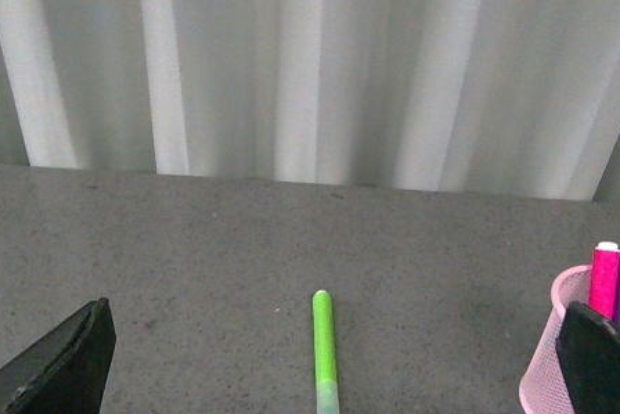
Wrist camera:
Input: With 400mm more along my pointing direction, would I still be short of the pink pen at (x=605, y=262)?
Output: No
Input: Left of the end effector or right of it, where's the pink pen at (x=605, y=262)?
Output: right
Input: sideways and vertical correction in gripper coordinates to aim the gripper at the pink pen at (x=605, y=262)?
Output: 169mm right, then 107mm down
